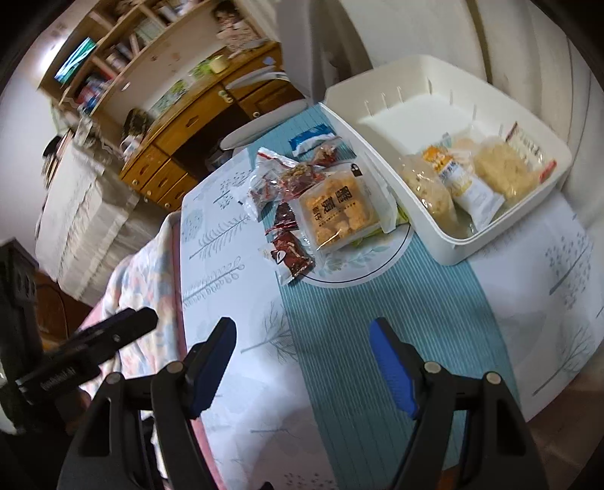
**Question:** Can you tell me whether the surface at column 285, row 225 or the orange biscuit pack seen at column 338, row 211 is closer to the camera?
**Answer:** orange biscuit pack seen at column 338, row 211

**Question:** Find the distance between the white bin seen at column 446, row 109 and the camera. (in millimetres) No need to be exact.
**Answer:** 292

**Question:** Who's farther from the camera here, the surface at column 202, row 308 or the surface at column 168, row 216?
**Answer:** surface at column 168, row 216

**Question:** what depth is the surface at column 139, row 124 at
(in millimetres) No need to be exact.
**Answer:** 1089

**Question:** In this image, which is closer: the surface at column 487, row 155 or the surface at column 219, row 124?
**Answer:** surface at column 487, row 155

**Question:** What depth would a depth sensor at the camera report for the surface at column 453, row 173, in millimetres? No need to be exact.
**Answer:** 210

